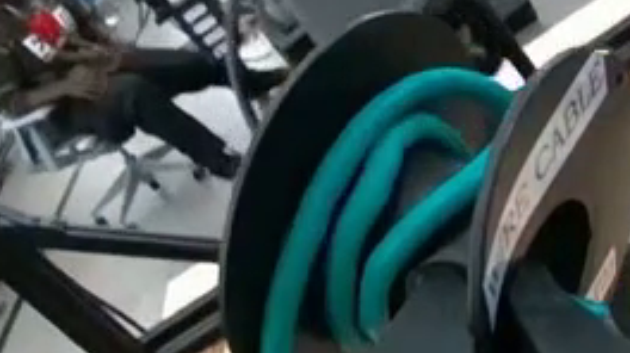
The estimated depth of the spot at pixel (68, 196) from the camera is 475.0 centimeters.
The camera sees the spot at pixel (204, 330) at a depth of 85.7 centimeters.
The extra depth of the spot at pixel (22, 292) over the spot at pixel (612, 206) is 65.6 centimeters.
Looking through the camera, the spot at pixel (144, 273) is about 323.8 centimeters away.
